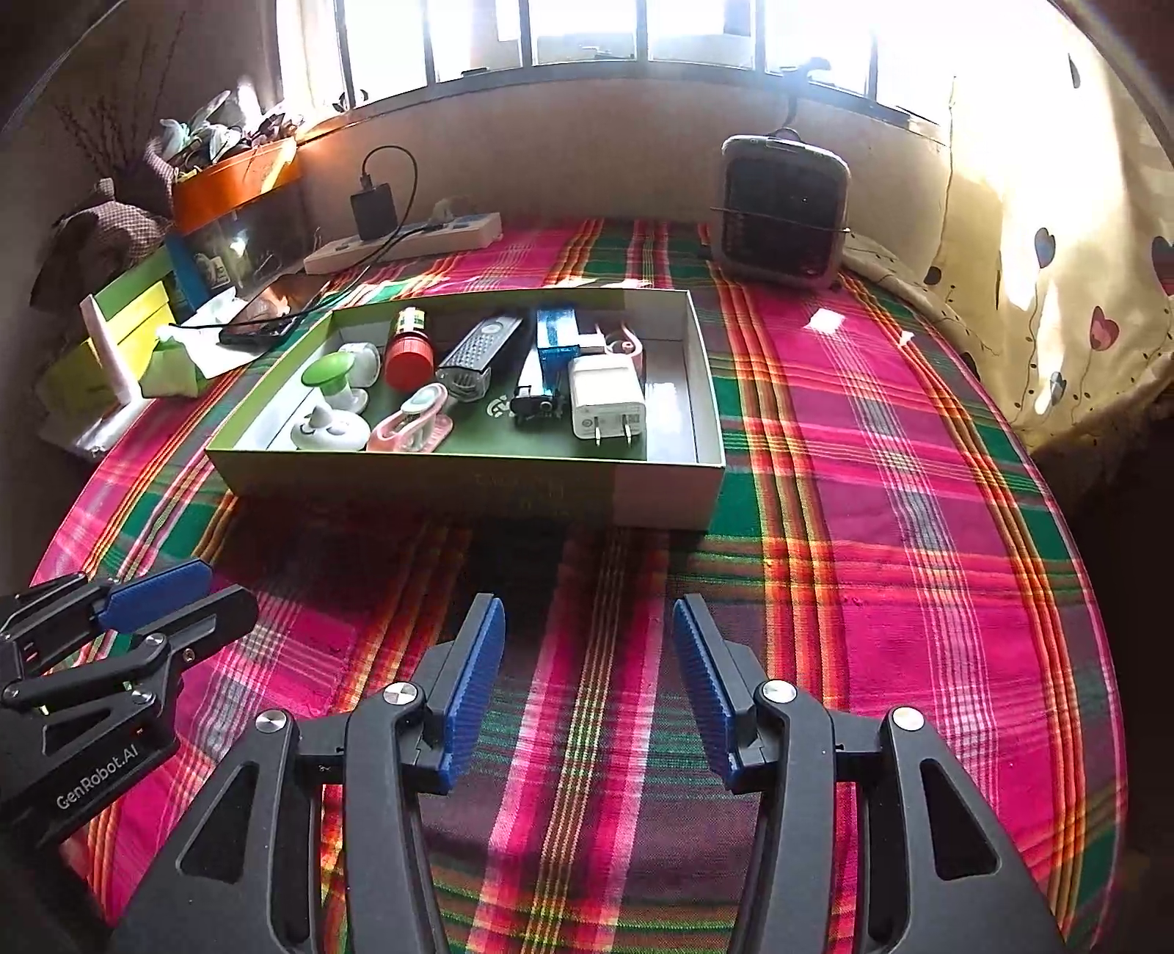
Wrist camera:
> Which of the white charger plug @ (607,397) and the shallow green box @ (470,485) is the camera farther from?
I'd go with the white charger plug.
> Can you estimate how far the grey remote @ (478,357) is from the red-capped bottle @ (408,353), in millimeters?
Looks like 39 mm.
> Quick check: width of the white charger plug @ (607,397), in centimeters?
Around 3.2 cm across.
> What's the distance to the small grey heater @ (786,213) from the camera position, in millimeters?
291 mm from the camera.
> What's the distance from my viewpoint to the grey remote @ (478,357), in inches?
Somewhere near 8.7 in.
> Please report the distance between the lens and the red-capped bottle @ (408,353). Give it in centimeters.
Depth: 22.1 cm.
